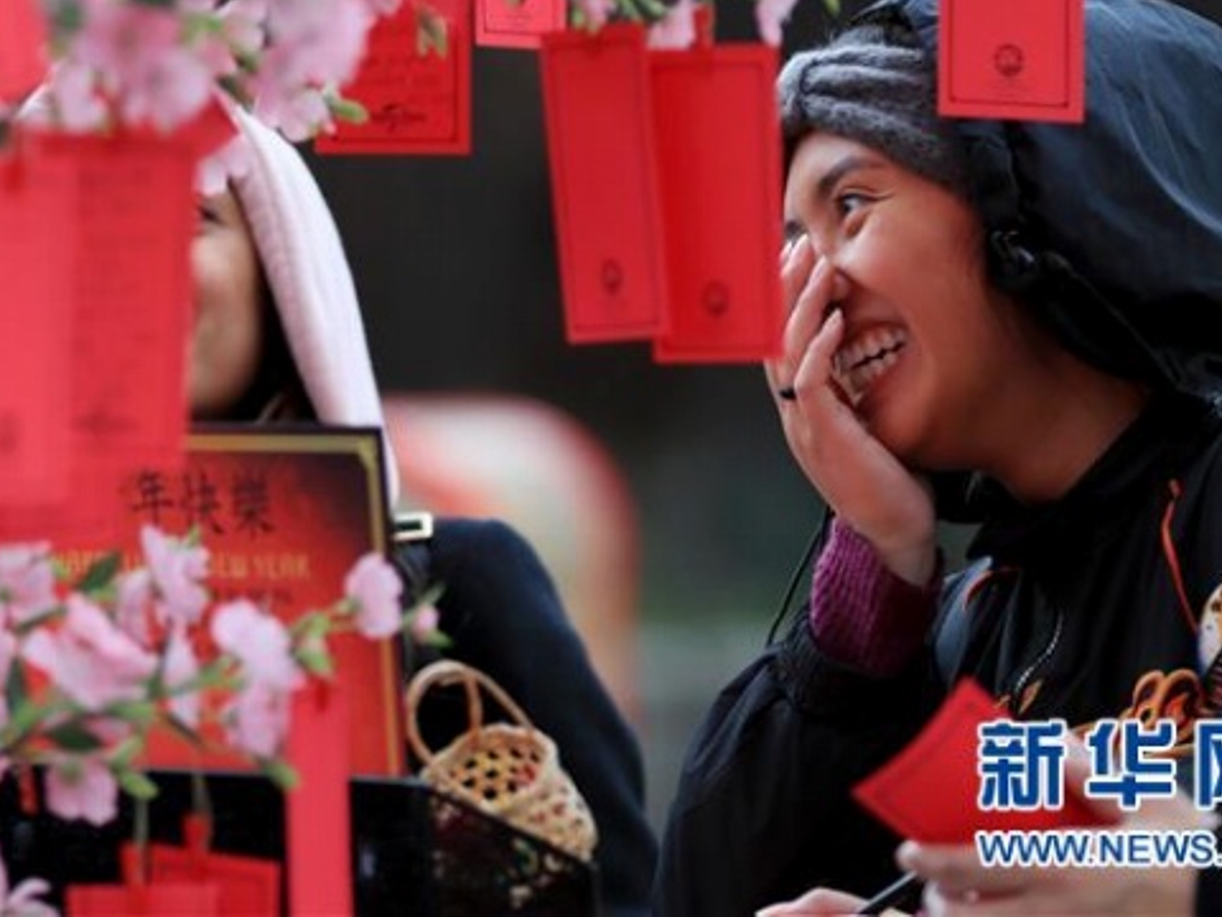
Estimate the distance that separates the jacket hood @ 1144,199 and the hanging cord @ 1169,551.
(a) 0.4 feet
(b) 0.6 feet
(b)
